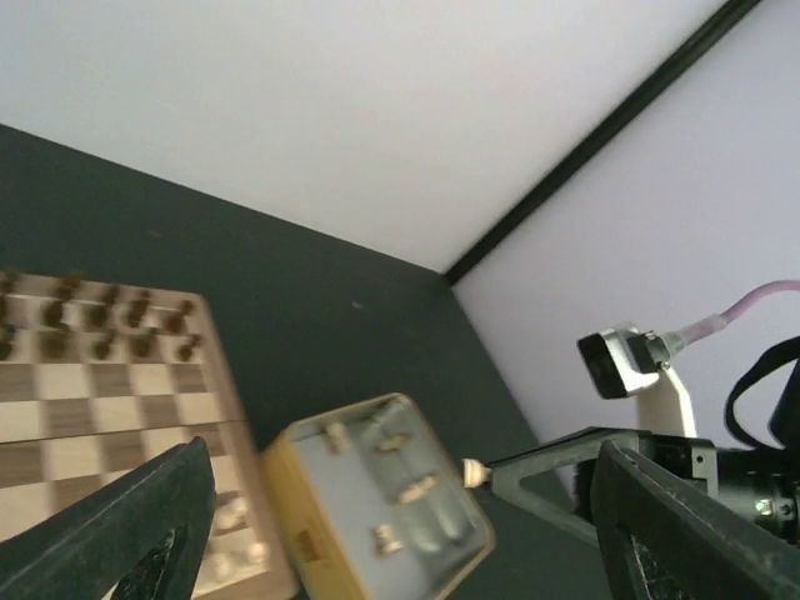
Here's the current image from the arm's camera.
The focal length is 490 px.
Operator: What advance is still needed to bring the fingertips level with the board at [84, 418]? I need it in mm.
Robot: Around 192 mm forward.
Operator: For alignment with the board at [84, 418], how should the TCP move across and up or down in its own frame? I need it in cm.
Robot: To line the gripper up with the board at [84, 418] in its own frame, it should move 22.2 cm to the left and 14.4 cm down.
